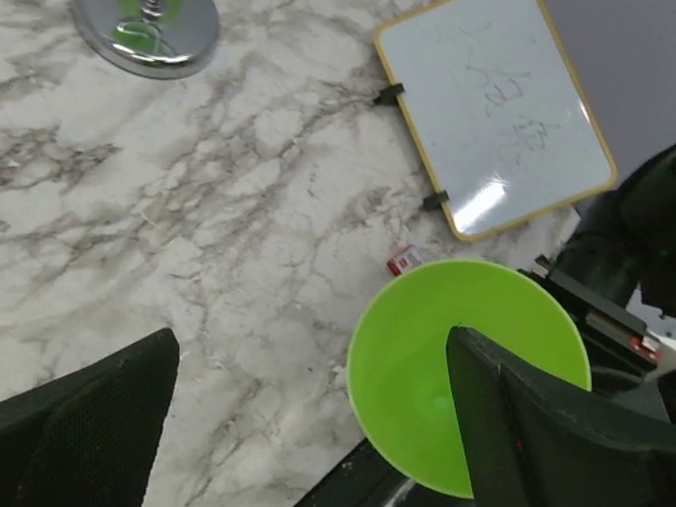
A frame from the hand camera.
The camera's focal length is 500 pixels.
Question: More than 10 centimetres between the camera and the spot at x=423, y=302? Answer yes or no.
Answer: Yes

Question: What is the distance between the camera and the spot at x=489, y=503?
Answer: 10.9 centimetres

Question: In this image, which is closer: the spot at x=308, y=380 or the spot at x=383, y=201?
Answer: The spot at x=308, y=380

Question: Which is at a greater distance from the camera, the spot at x=12, y=19 or the spot at x=609, y=271?
Answer: The spot at x=12, y=19

Question: Roughly how far is the spot at x=383, y=201 from the spot at x=116, y=228 in the actual scene?
Answer: 30.4 centimetres

Question: Camera-to-spot at x=116, y=228 range?
Answer: 46.0 centimetres

Question: How far is the spot at x=308, y=380 away from the spot at x=423, y=302?
Answer: 33.7 centimetres

